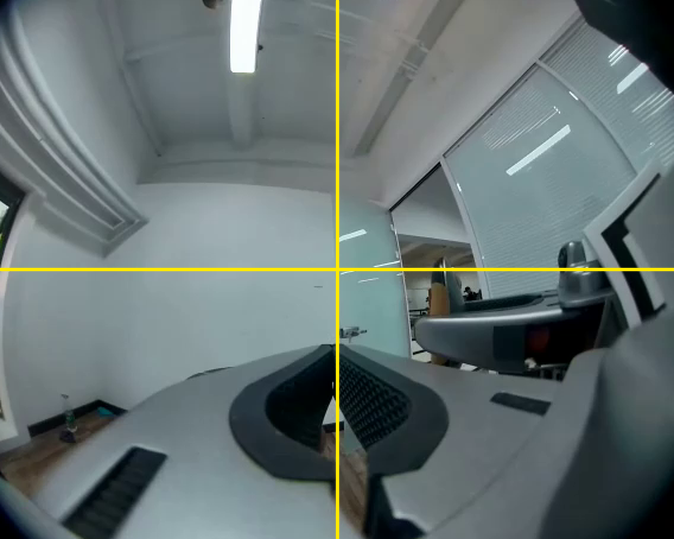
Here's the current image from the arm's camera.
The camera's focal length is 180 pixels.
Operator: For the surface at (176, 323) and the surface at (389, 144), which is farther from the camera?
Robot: surface at (389, 144)
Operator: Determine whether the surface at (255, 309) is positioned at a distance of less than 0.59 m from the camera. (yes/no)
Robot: no
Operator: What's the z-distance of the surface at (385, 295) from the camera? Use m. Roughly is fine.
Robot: 1.9
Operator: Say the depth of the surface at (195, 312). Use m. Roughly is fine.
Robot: 1.3
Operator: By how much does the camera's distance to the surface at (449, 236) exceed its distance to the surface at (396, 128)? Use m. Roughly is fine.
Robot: 0.8
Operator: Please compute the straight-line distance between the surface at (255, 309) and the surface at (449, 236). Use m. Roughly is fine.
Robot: 2.9
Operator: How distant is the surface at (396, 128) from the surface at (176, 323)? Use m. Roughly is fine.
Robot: 3.2
